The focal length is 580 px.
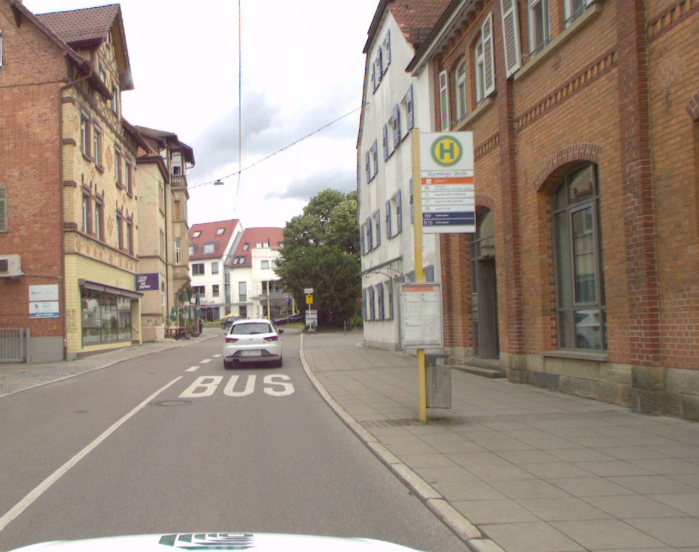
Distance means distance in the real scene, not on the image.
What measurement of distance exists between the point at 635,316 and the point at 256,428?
529 centimetres

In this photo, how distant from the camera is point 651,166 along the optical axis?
8882mm

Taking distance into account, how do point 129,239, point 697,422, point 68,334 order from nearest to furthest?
point 697,422 → point 68,334 → point 129,239

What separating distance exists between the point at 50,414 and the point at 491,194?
32.6ft

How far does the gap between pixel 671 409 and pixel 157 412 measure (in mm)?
7041

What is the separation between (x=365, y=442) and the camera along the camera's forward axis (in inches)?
277

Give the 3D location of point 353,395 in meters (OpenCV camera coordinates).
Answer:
(-0.02, 2.11, 10.62)

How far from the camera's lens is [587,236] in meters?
11.3

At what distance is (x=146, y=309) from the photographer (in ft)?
118

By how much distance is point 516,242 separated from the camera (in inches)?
482

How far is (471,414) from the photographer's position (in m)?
8.68

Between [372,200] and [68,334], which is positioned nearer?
[68,334]

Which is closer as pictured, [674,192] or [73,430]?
[73,430]

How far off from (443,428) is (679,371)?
3.00m

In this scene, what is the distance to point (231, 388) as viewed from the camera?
11954 millimetres

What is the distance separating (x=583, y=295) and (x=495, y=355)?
3640mm

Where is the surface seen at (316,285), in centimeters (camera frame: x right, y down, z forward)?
(-280, 73, 4243)

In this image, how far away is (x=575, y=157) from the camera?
10.5 metres

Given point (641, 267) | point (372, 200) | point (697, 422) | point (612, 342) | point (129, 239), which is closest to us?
point (697, 422)

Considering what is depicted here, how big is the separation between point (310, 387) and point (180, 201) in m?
33.7

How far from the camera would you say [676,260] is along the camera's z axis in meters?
8.46

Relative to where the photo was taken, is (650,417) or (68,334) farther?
(68,334)

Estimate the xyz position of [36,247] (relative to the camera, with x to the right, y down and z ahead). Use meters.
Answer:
(-12.04, -1.20, 20.18)
